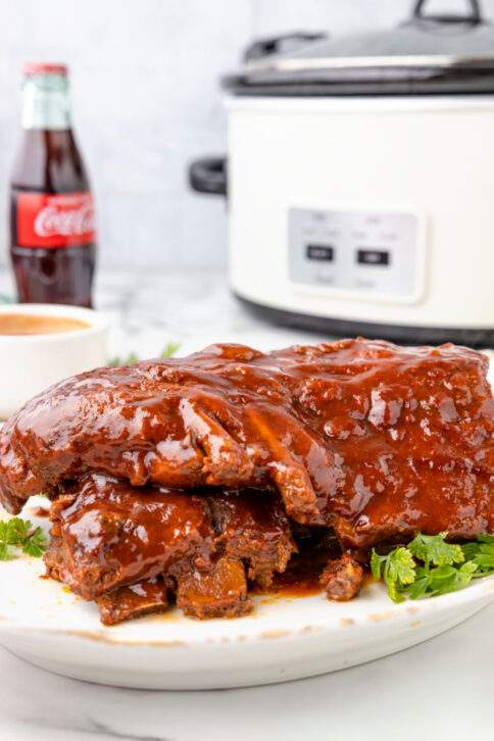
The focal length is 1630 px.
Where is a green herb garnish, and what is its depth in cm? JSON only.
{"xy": [136, 358], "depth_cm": 113.6}
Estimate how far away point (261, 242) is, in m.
1.271
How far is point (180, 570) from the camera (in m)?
0.784
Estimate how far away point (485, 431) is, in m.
0.831
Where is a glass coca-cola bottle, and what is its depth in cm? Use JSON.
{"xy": [51, 198], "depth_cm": 125.0}
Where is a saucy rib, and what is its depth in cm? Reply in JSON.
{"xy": [163, 546], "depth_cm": 77.5}
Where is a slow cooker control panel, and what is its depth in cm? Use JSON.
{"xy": [357, 252], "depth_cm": 121.1}
